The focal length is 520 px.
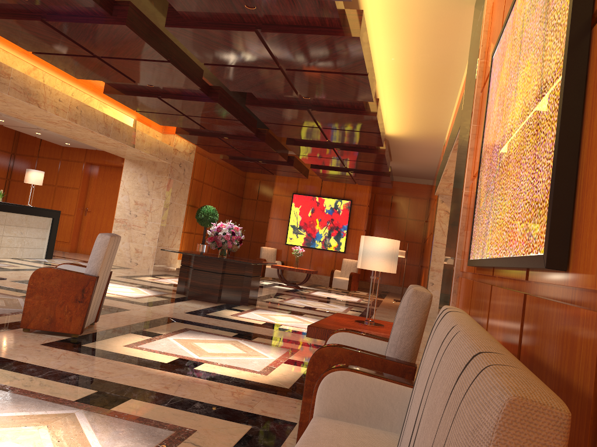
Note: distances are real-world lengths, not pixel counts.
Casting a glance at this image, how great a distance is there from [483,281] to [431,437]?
2.25 meters

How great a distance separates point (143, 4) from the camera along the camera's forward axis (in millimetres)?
7291

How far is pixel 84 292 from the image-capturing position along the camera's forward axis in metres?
4.64

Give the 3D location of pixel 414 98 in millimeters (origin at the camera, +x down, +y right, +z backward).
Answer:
(-1966, 2180, -9731)

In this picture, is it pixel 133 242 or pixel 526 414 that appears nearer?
pixel 526 414

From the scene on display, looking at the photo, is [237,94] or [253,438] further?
[237,94]

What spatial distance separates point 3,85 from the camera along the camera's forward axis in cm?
768

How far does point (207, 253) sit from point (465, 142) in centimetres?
590

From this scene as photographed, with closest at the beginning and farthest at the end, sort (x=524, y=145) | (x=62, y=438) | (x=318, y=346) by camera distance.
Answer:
1. (x=524, y=145)
2. (x=62, y=438)
3. (x=318, y=346)

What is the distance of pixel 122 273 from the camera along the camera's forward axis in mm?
11182

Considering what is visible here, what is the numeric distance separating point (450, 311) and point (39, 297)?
12.9ft

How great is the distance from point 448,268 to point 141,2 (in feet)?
18.0

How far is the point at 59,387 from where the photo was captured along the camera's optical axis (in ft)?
10.7

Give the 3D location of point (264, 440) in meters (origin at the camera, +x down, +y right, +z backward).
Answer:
(1.33, -0.19, -2.88)

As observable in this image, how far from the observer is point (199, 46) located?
6.14 meters

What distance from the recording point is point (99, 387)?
3.38m

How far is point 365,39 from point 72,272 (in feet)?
12.6

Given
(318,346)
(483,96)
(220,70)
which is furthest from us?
(220,70)

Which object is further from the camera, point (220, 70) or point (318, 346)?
point (220, 70)

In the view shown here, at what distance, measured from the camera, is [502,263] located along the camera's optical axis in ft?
7.00

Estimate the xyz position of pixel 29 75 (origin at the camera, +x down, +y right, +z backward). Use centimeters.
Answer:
(-213, -450, -864)

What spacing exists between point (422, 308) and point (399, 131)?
1000 centimetres

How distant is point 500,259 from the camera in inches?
86.0
